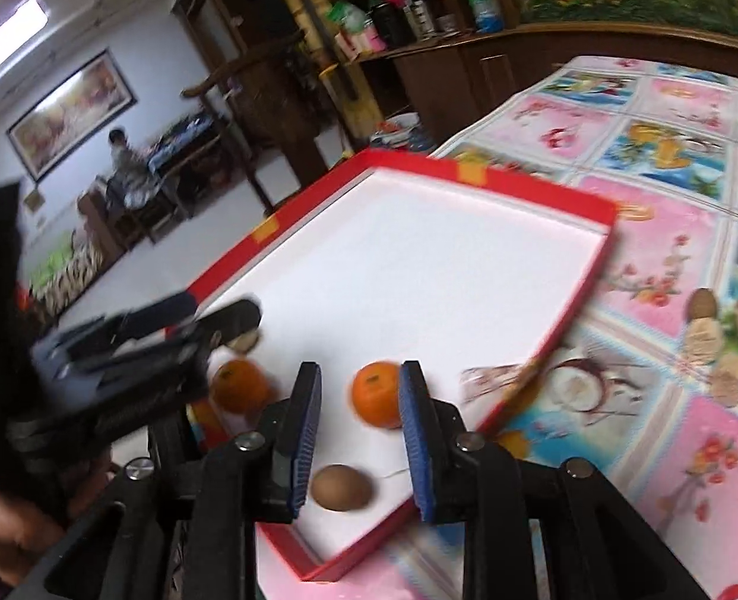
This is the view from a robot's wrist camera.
(1) Need to know the nearer one: the surface at 310,291 or the red tray at 500,267.
Solution: the red tray at 500,267
(2) how far the red tray at 500,267 from the brown fruit at 342,486
Solution: 156mm
(3) Tell me how far into the scene the brown fruit at 342,486 sits, measured from the camera.
Solution: 144mm
(4) From where the camera stands, is the surface at 431,237 or the surface at 526,448 closer?
Solution: the surface at 526,448
